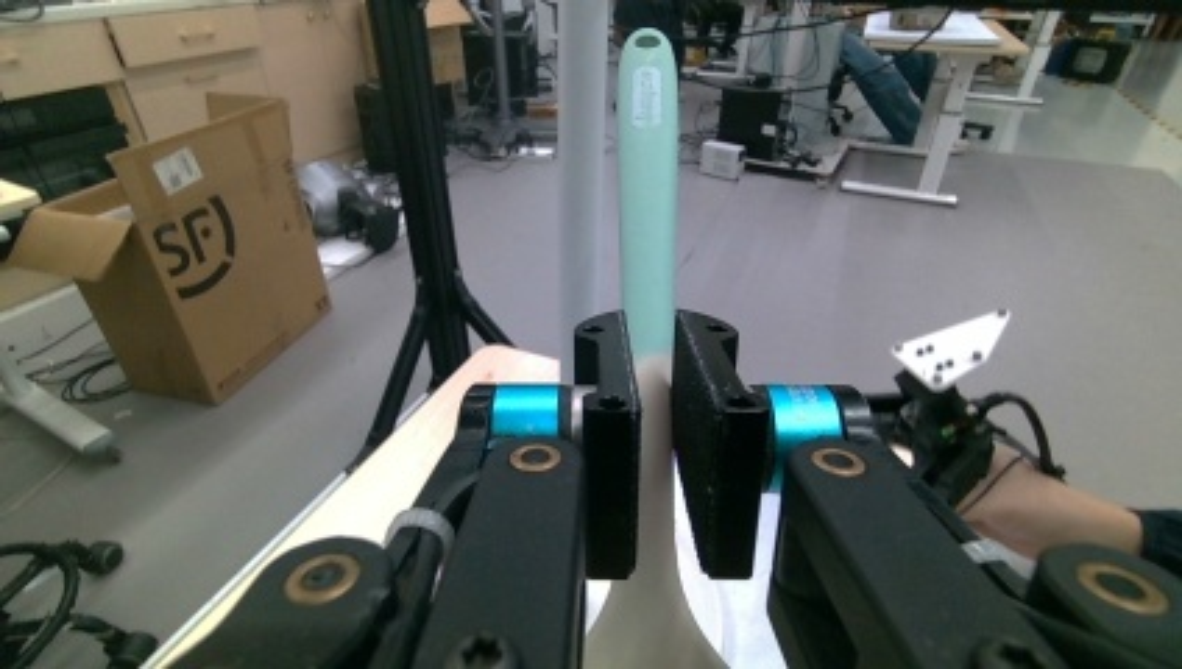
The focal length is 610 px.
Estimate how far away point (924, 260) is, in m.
2.323
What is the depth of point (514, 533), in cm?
5.8
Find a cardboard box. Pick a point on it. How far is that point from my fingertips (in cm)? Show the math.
Where the fingertips would meet: pixel (642, 374), depth ≈ 11.4 cm
Cardboard box: pixel (190, 263), depth ≈ 144.9 cm
Forward = object depth - fingertip depth = 144.9 - 11.4 = 133.5 cm
Right of the fingertips ≈ -97.5 cm
Down from the fingertips ≈ -18.0 cm
Distance = √(forward² + right² + down²) = √(133.5² + (-97.5)² + (-18.0)²) = 166.3 cm
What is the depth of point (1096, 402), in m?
1.604
